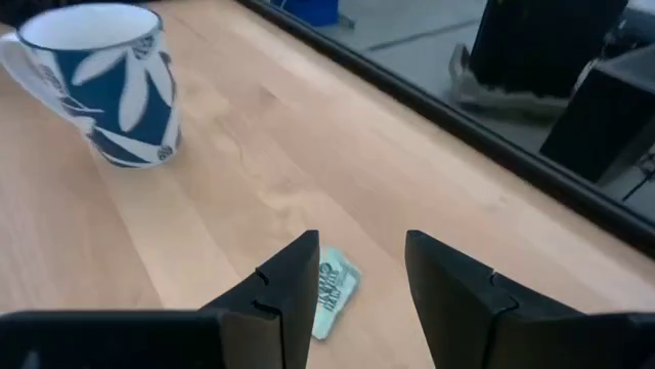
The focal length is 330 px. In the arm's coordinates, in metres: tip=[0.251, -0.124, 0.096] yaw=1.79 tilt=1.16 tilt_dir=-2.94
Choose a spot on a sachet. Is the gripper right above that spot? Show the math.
Sachet: pixel (333, 287)
Going straight down, the gripper lands at: (340, 355)
Offset right in the image: about -0.003 m
Offset up in the image: about 0.040 m
Image right, in the arm's axes = (cos(yaw), sin(yaw)) = (cos(1.79), sin(1.79)) = (-0.217, 0.976)
Image up, in the arm's axes = (-sin(yaw), cos(yaw)) = (-0.976, -0.217)
Move = offset right * image right + offset up * image up = -0.003 * (-0.217, 0.976) + 0.040 * (-0.976, -0.217) = (-0.038, -0.012) m
Target = tip + move = (0.251, -0.124) + (-0.038, -0.012) = (0.213, -0.136) m
Length of the move = sqrt((-0.038)^2 + (-0.012)^2) = 0.040 m
Lined up (within 0.02 m)? 0.040 >= 0.02, so no
